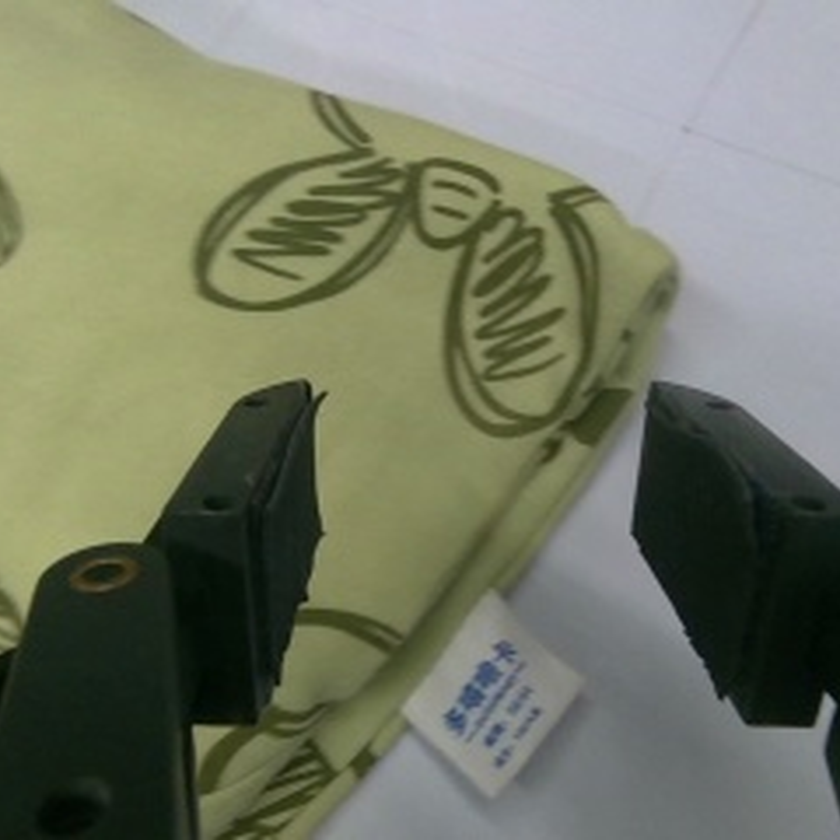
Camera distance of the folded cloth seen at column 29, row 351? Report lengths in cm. 14.6 cm
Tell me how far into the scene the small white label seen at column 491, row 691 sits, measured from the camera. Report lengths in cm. 13.2 cm
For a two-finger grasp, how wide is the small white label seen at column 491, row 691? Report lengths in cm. 2.2 cm
